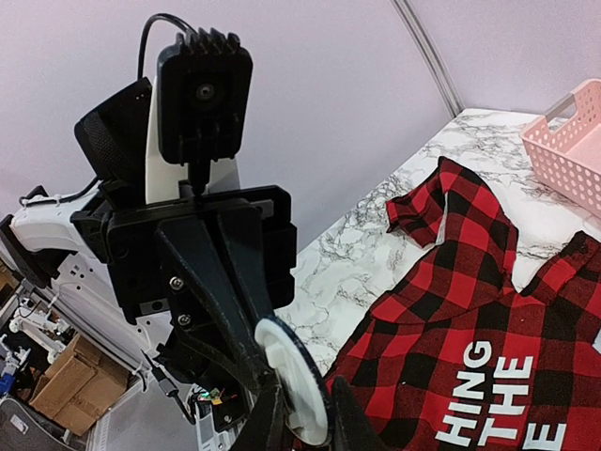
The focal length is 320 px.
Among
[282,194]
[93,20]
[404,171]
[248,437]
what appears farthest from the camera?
[404,171]

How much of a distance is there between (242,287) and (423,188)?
1.451 ft

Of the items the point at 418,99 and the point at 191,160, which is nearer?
the point at 191,160

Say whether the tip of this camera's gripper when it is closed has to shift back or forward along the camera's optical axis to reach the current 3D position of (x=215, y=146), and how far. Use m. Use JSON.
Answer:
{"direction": "forward", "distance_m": 0.033}

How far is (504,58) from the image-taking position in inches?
18.87

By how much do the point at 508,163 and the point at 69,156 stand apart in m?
0.798

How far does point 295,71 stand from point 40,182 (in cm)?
55.6

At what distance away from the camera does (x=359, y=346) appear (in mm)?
392

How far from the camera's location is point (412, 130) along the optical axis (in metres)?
0.718

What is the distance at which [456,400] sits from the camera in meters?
0.258

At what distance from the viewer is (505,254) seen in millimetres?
342

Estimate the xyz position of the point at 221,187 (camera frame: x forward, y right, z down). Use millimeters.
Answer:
(164, -42, -19)

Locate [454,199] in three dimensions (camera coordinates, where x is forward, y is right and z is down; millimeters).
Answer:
(393, 204, -33)

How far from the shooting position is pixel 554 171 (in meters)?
0.333

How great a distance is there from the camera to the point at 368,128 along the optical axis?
26.56 inches

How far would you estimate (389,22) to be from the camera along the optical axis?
609mm

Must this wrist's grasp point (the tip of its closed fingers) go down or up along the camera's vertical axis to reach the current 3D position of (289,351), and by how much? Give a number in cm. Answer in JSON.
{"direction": "up", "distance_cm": 2.0}

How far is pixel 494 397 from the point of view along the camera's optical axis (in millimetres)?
230

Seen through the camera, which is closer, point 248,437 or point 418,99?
point 248,437

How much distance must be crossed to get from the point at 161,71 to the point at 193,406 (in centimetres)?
57.8

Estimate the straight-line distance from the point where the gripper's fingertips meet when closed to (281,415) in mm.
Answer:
20

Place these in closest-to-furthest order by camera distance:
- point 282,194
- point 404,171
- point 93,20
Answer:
point 282,194
point 93,20
point 404,171

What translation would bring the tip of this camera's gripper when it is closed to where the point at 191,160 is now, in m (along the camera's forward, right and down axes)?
(0.032, -0.047, -0.079)

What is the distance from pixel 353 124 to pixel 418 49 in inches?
10.49

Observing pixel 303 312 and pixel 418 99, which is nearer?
pixel 303 312

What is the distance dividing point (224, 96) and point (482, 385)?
31.5 centimetres

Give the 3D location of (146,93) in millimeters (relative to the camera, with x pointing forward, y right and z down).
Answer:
(177, -100, -84)
